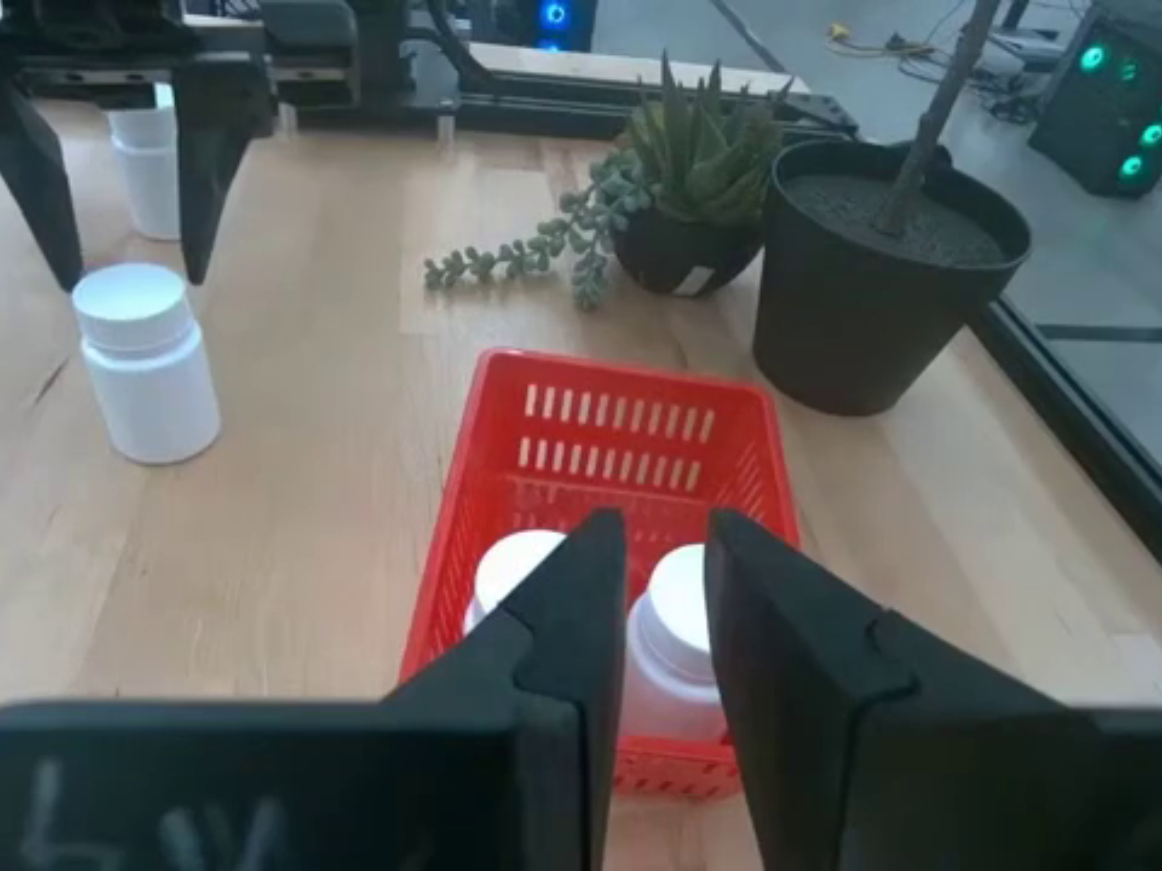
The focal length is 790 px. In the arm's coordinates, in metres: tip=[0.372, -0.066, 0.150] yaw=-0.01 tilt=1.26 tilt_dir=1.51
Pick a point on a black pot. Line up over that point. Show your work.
Black pot: at (863, 310)
Where the gripper would land: below the picture
Gap right in the picture ≈ 0.121 m
Gap up in the picture ≈ 0.229 m
Picture right, in the arm's axes = (cos(yaw), sin(yaw)) = (cos(-0.01), sin(-0.01)) = (1.000, -0.010)
Picture up, in the arm's axes = (-sin(yaw), cos(yaw)) = (0.010, 1.000)
Move = gap right × picture right + gap up × picture up = 0.121 × (1.000, -0.010) + 0.229 × (0.010, 1.000) = (0.123, 0.228) m
Target = tip + move = (0.372, -0.066) + (0.123, 0.228) = (0.495, 0.162) m
Distance to move = √(0.123² + 0.228²) = 0.259 m
Lined up to begin with (within 0.02 m)? 0.259 ≥ 0.02, so no
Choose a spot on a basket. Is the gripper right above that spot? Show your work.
Basket: at (587, 434)
Where the gripper would land: below the picture
Gap right in the picture ≈ 0.004 m
Gap up in the picture ≈ 0.174 m
Picture right, in the arm's axes = (cos(yaw), sin(yaw)) = (cos(-0.01), sin(-0.01)) = (1.000, -0.010)
Picture up, in the arm's axes = (-sin(yaw), cos(yaw)) = (0.010, 1.000)
Move = gap right × picture right + gap up × picture up = 0.004 × (1.000, -0.010) + 0.174 × (0.010, 1.000) = (0.006, 0.174) m
Target = tip + move = (0.372, -0.066) + (0.006, 0.174) = (0.378, 0.108) m
Distance to move = √(0.006² + 0.174²) = 0.174 m
Lined up (within 0.02 m)? 0.174 ≥ 0.02, so no
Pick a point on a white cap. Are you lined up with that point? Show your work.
White cap: at (131, 293)
Where the gripper would land: below the picture
Gap right in the picture ≈ -0.165 m
Gap up in the picture ≈ 0.175 m
Picture right, in the arm's axes = (cos(yaw), sin(yaw)) = (cos(-0.01), sin(-0.01)) = (1.000, -0.010)
Picture up, in the arm's axes = (-sin(yaw), cos(yaw)) = (0.010, 1.000)
Move = gap right × picture right + gap up × picture up = -0.165 × (1.000, -0.010) + 0.175 × (0.010, 1.000) = (-0.163, 0.177) m
Target = tip + move = (0.372, -0.066) + (-0.163, 0.177) = (0.209, 0.111) m
Distance to move = √((-0.163)² + 0.177²) = 0.241 m
Lined up (within 0.02 m)? 0.241 ≥ 0.02, so no
